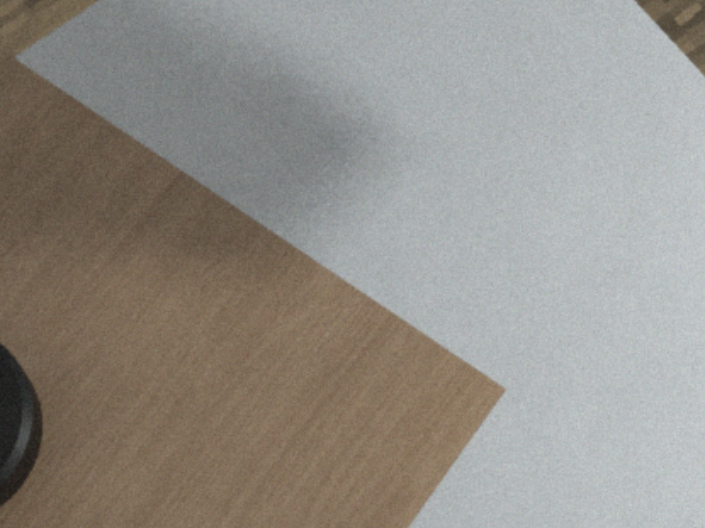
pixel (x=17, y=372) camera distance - 878 mm
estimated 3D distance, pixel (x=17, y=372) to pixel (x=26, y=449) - 37 mm
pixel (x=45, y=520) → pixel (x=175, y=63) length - 251 mm
